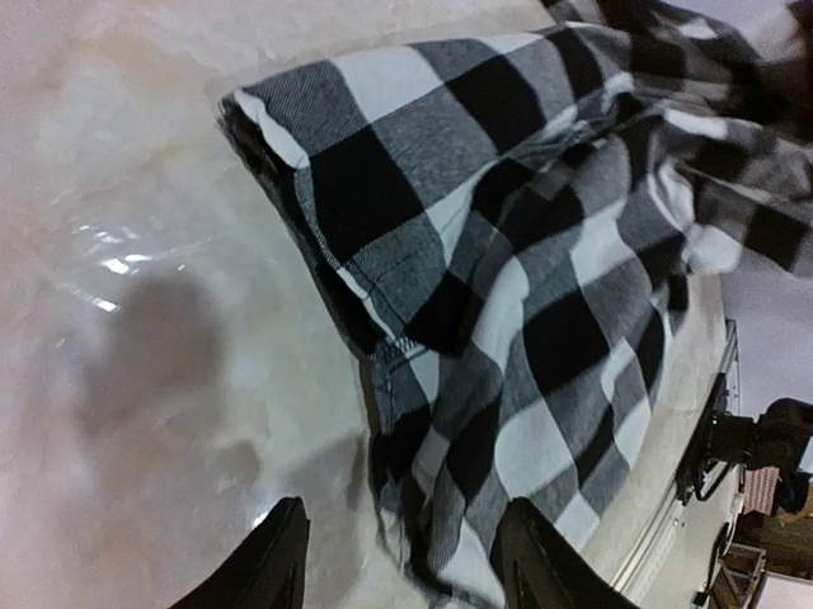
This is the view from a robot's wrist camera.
| side offset the cloth at pixel column 503, row 203 (inches; positive means right) | 2 |
| vertical aim offset for the cloth at pixel column 503, row 203, gripper frame (inches; count down as positive) | -2 |
| tool tip to the cloth at pixel column 503, row 203 along axis (inches) | 5 |
